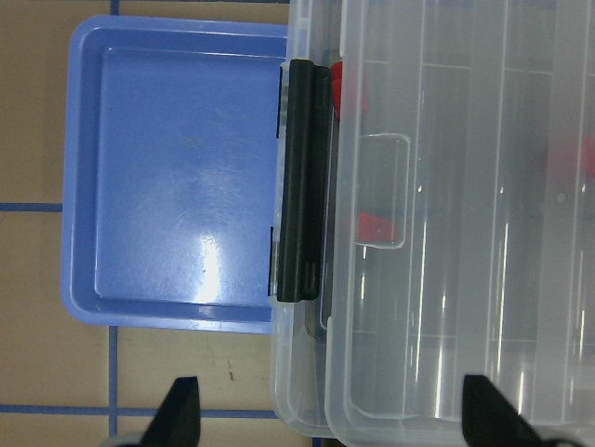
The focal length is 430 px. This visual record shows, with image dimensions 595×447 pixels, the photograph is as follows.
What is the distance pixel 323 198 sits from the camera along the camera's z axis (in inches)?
12.79

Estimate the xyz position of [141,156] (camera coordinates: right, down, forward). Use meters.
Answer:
(-0.180, -0.075, 0.486)

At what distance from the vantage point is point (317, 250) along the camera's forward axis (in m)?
0.324

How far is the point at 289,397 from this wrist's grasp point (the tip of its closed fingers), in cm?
17.7

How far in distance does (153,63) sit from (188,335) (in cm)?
31.0

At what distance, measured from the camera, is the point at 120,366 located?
49.5 cm

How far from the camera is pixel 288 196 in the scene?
316 millimetres

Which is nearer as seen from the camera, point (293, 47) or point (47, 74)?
point (293, 47)

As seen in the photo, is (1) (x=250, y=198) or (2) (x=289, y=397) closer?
(2) (x=289, y=397)

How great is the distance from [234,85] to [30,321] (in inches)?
14.12

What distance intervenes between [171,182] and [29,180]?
16.3cm

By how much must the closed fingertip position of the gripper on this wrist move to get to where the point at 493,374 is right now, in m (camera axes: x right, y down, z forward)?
(0.136, 0.058, 0.170)

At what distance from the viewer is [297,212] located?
1.039 feet

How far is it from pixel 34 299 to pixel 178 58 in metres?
0.321

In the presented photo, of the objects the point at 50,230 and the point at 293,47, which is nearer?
the point at 293,47

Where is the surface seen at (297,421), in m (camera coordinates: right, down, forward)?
(-0.003, 0.147, 0.319)

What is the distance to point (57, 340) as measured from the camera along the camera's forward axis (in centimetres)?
49.4

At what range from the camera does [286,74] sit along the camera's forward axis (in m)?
0.319

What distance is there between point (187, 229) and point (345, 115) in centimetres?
25.3

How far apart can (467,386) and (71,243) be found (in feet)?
1.443

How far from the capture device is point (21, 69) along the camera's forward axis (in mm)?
486

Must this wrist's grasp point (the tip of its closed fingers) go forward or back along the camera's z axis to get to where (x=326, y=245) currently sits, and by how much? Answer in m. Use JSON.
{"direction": "forward", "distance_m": 0.167}

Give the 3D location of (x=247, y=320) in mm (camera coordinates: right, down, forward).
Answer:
(-59, 108, 475)

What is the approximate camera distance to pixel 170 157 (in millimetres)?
487

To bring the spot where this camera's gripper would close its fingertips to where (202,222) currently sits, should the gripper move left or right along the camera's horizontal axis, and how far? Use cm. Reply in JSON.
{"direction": "left", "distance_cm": 12.4}
